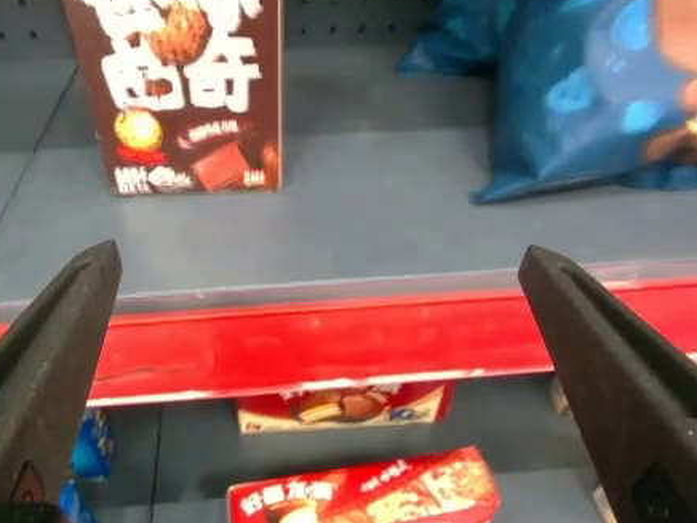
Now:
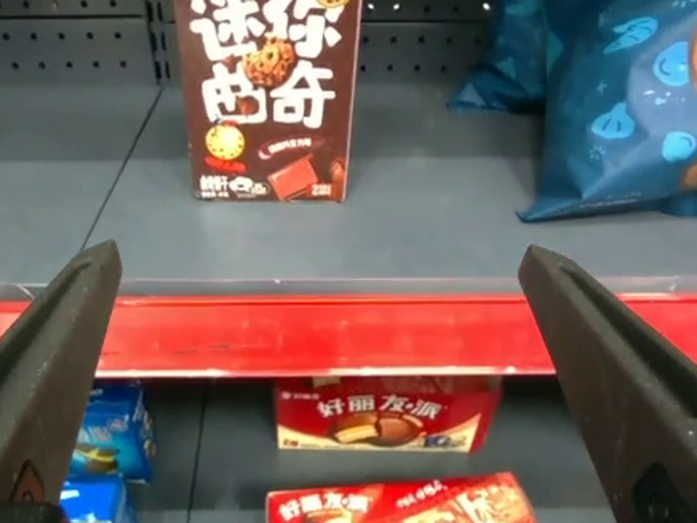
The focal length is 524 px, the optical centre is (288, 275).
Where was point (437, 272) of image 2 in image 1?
[383, 271]
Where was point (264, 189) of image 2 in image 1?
[189, 180]
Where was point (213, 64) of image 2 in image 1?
[112, 40]
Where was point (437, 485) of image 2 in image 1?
[401, 465]
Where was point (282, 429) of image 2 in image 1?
[243, 413]
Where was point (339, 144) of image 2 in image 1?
[269, 127]
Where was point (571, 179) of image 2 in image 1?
[527, 156]
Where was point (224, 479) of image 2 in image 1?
[186, 469]
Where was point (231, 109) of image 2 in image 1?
[140, 91]
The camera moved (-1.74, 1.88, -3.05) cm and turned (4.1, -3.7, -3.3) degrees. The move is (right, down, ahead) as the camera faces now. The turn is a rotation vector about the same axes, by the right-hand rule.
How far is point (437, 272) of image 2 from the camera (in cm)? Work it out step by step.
Same point in image 1: (383, 271)
Lens distortion: small
With the camera's turn undone = (383, 271) rotated by (-4.1, 3.7, 3.3) degrees = (418, 315)
Shift in y = 315 - 272 = 43 px
Pixels from centre = 315 - 275 = 40 px
Depth = (focal length * move down - pixels from centre * move ahead) / shift = (524 * 1.88 - 40 * (-3.05)) / 43 = (985.12 - (-122)) / 43 = 1107.12 / 43 = 25.7 cm
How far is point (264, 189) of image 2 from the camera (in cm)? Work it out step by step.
Same point in image 1: (189, 180)
Lens distortion: small
With the camera's turn undone = (189, 180) rotated by (-4.1, 3.7, 3.3) degrees = (229, 215)
Shift in x = 229 - 264 = -35 px
Pixels from centre = 229 - 288 = -59 px
Depth = (focal length * move right - pixels from centre * move ahead) / shift = (524 * (-1.74) - (-59) * (-3.05)) / (-35) = (-911.76 - 179.95) / (-35) = -1091.71 / (-35) = 31.2 cm
